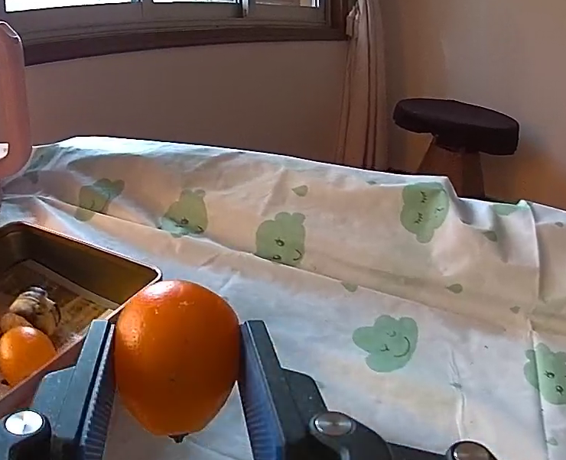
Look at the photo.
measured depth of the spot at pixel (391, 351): 0.300 m
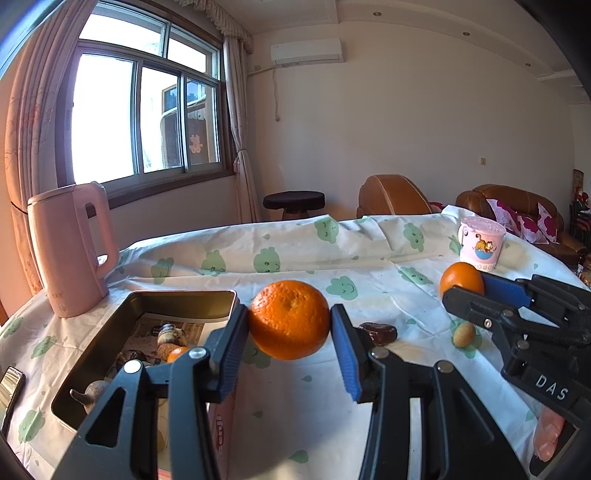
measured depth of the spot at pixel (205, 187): 1.776 m
